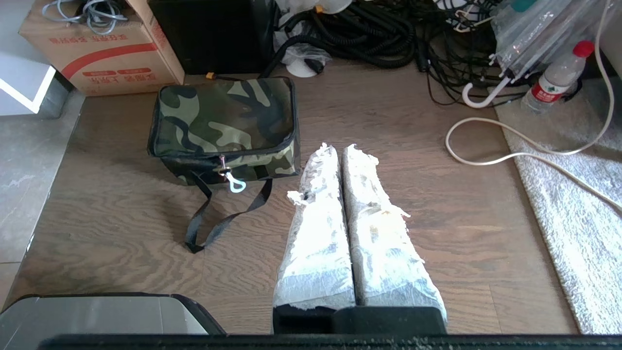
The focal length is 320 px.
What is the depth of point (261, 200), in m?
0.705
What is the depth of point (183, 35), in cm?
82.9
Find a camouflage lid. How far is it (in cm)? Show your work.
Position in the image: (221, 117)
Edges: (152, 124), (295, 110)
Apparent span = √((295 − 152)² + (124 − 110)²) = 144 px
Real span ≈ 30.7 cm
Depth = focal length × real span / apparent span = 320 × 30.7 / 144 = 68.2 cm
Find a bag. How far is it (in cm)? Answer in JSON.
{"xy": [223, 136], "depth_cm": 66.3}
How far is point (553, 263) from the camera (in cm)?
66.6
